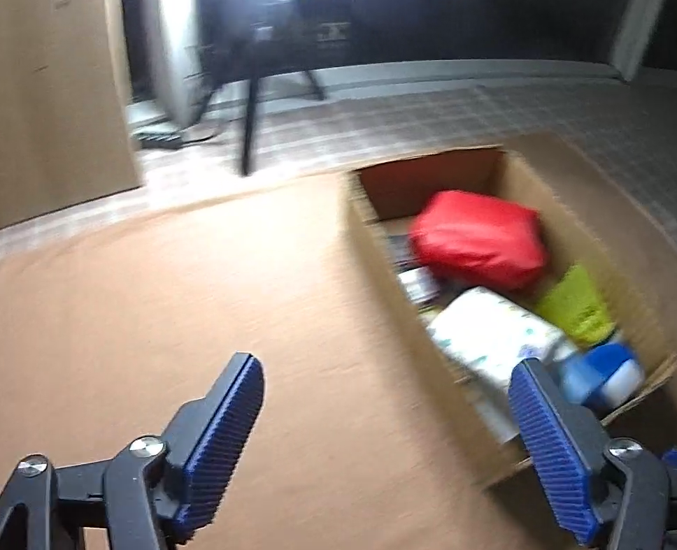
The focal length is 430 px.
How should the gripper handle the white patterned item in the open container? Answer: Grasp it gently by its sides and lift it straight up, clear of the container's walls.
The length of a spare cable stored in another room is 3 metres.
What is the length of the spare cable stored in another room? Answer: 3 metres
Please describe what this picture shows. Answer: A gripper with two blue ridged fingers is positioned over a brown surface, beside an open cardboard box holding assorted colourful items.
Please determine how far apart pixel (279,546) and the point at (602,377) are. [m] No need to be exact. Answer: 0.24 m
camera distance: the point at (602,377) less than the yellow-green shuttlecock at (578,304)? (yes/no) Answer: Yes
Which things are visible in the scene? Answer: Gripper fingers, open cardboard box, red package, white patterned item, yellow-green item, blue and white item, black stand legs
In this picture, how far from the camera is the red pouch at (480,237) in m? No need to be exact. Answer: 0.29 m
Estimate the camera's range to pixel (280,125). [m] No need to be exact. Answer: 0.51 m
